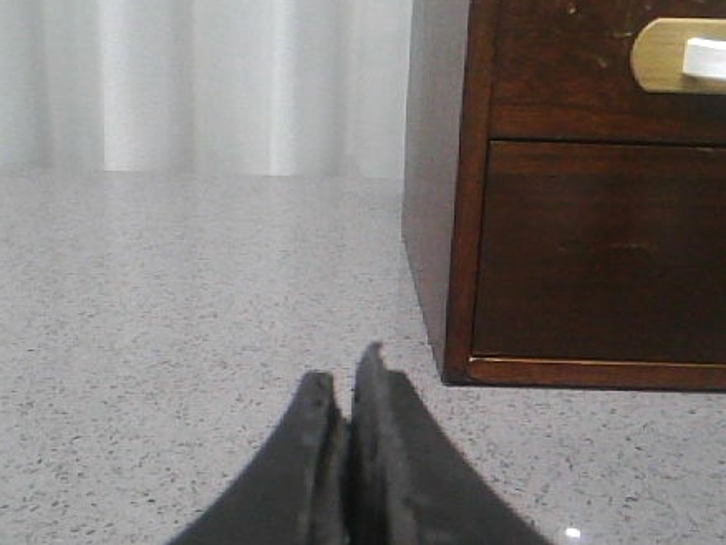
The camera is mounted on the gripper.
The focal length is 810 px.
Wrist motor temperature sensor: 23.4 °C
Give me the range from the camera to the surface at (401, 93). [cm]
77.0

For this image, determine the depth of the spot at (655, 257). [cm]
35.9

Work out how far the surface at (302, 396) is from the camera's viewpoint. [cm]
10.7

Which is nearer in depth, the surface at (231, 139) or the surface at (299, 274)?
surface at (299, 274)

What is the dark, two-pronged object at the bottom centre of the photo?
A gripper

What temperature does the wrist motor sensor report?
23.4 °C

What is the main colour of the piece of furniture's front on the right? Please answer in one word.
Brown

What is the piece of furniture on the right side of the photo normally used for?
Storing items

